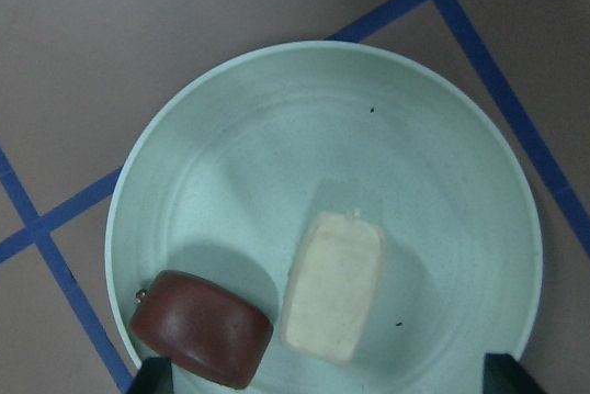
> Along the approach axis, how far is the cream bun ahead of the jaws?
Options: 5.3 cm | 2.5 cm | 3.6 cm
5.3 cm
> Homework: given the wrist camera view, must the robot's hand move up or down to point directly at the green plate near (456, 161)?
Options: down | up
up
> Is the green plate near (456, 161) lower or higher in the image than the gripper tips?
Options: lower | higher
higher
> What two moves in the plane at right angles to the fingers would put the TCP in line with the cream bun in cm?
Right 0.8 cm; up 0.9 cm.
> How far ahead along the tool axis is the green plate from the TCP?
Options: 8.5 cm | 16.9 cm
8.5 cm
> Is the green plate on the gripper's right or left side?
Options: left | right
right
